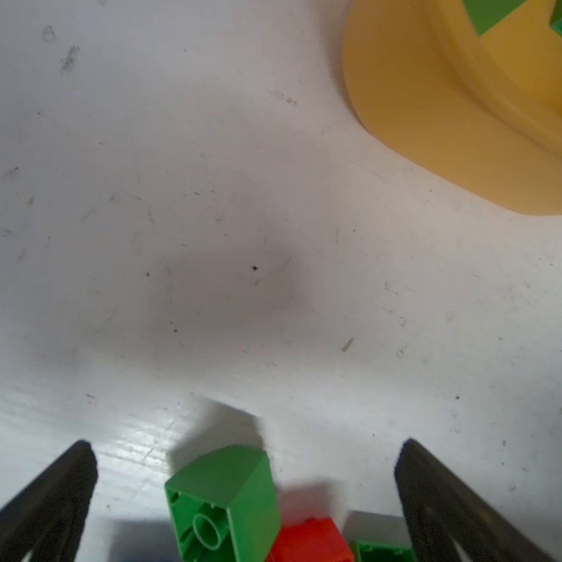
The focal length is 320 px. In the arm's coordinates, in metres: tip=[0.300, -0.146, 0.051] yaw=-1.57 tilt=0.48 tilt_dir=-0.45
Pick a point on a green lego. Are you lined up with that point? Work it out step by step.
Green lego: at (222, 494)
Going straight down, the gripper lands at: (218, 397)
Gap right in the image ≈ -0.003 m
Gap up in the image ≈ -0.022 m
Image right, in the arm's axes = (cos(yaw), sin(yaw)) = (cos(-1.57), sin(-1.57)) = (0.001, -1.000)
Image up, in the arm's axes = (-sin(yaw), cos(yaw)) = (1.000, 0.001)
Move = gap right × image right + gap up × image up = -0.003 × (0.001, -1.000) + (-0.022) × (1.000, 0.001) = (-0.022, 0.003) m
New position = tip + move = (0.300, -0.146) + (-0.022, 0.003) = (0.278, -0.143) m
Distance to move = √((-0.022)² + 0.003²) = 0.022 m
Lined up (within 0.02 m)? 0.022 ≥ 0.02, so no
